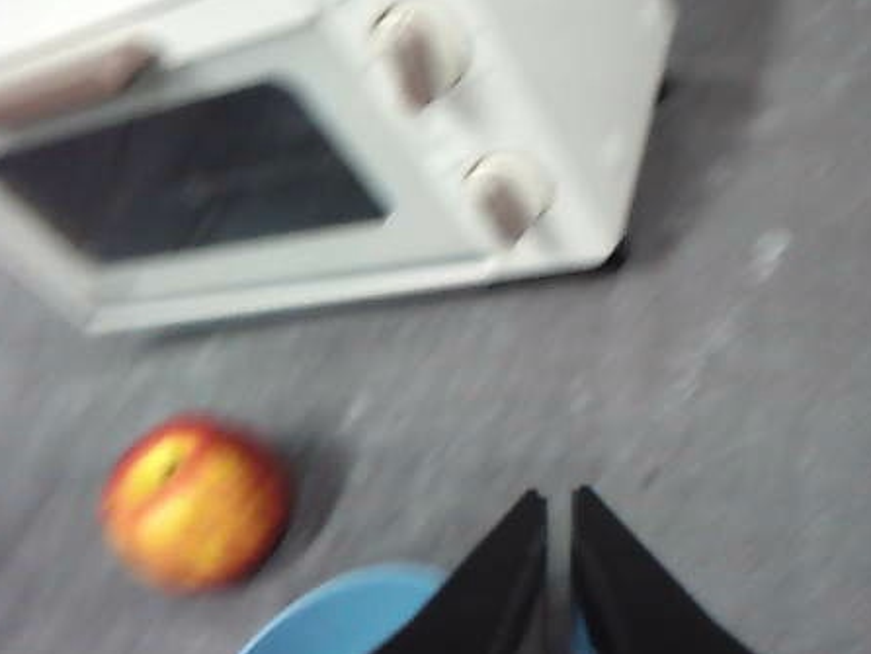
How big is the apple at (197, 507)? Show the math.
True size ≈ 7.6 cm
Endpoints: (131, 448), (259, 562)
Apparent size = √((259 − 131)² + (562 − 448)²) = 171 px
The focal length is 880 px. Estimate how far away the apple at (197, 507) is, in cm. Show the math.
Distance from the camera = focal length × true size / apparent size = 880 × 7.6 / 171 = 39.1 cm
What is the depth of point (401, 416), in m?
0.428
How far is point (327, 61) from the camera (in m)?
0.351
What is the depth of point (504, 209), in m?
0.372
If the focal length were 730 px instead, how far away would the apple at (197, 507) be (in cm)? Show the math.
Distance from the camera = focal length × true size / apparent size = 730 × 7.6 / 171 = 32.4 cm
